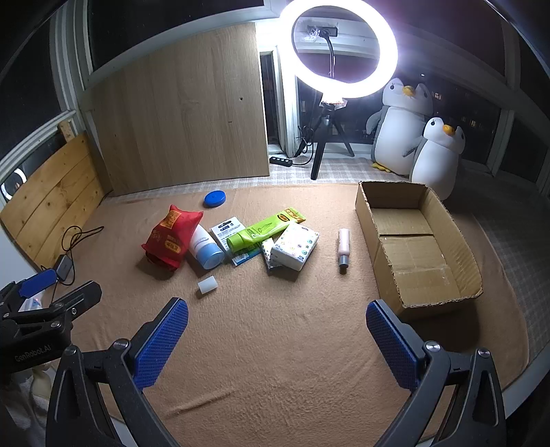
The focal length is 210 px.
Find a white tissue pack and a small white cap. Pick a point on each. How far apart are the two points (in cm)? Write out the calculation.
White tissue pack: at (295, 246), depth: about 32.5 cm
Small white cap: at (207, 285), depth: about 31.4 cm
Gap in the image plane: about 14.9 cm
Depth gap = 32.5 - 31.4 = 1.1 cm
Total distance = sqrt(gap in the image plane^2 + depth gap^2) = sqrt(14.9^2 + 1.1^2) = 14.9 cm
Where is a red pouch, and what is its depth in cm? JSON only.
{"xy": [171, 237], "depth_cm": 33.3}
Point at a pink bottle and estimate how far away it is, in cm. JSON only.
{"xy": [344, 246], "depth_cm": 33.4}
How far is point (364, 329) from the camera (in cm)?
25.6
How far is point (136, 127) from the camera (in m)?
0.447
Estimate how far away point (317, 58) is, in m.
0.331
